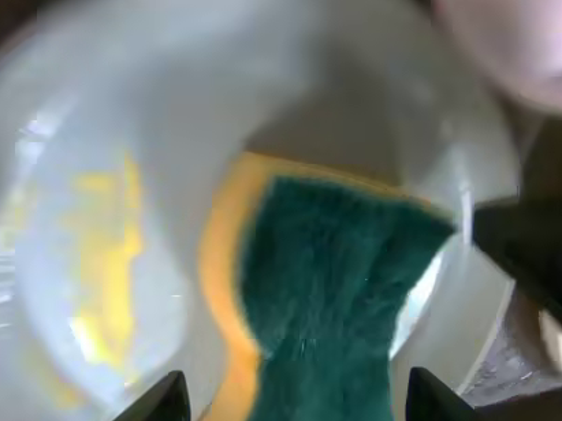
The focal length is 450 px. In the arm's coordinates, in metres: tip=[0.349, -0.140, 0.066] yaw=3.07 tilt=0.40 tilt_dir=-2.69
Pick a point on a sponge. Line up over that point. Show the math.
Sponge: pixel (320, 304)
Spot straight below the gripper: (250, 315)
Gap right in the picture ≈ 0.020 m
Gap up in the picture ≈ 0.003 m
Picture right, in the arm's axes = (cos(yaw), sin(yaw)) = (cos(3.07), sin(3.07)) = (-0.997, 0.072)
Picture up, in the arm's axes = (-sin(yaw), cos(yaw)) = (-0.072, -0.997)
Move = gap right × picture right + gap up × picture up = 0.020 × (-0.997, 0.072) + 0.003 × (-0.072, -0.997) = (-0.020, -0.002) m
New position = tip + move = (0.349, -0.140) + (-0.020, -0.002) = (0.329, -0.142) m
Length of the move = √((-0.020)² + (-0.002)²) = 0.02010 m
Lined up to begin with (within 0.02 m)? 0.02010 ≥ 0.02, so no
